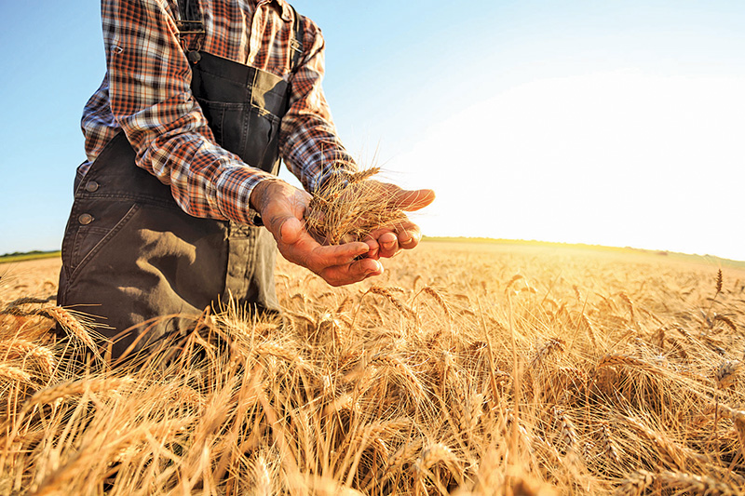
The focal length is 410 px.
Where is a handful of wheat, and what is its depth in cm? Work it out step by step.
Location: (352, 208)
Edge pixels: (305, 221), (395, 197)
Size in the image = √((395 − 305)² + (221 − 197)²) = 93 px
Physical size ≈ 13.0 cm
Depth = focal length × physical size / size in the image = 410 × 13.0 / 93 = 57.3 cm
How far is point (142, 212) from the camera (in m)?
0.58
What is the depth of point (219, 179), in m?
0.55
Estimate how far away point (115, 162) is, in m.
0.60
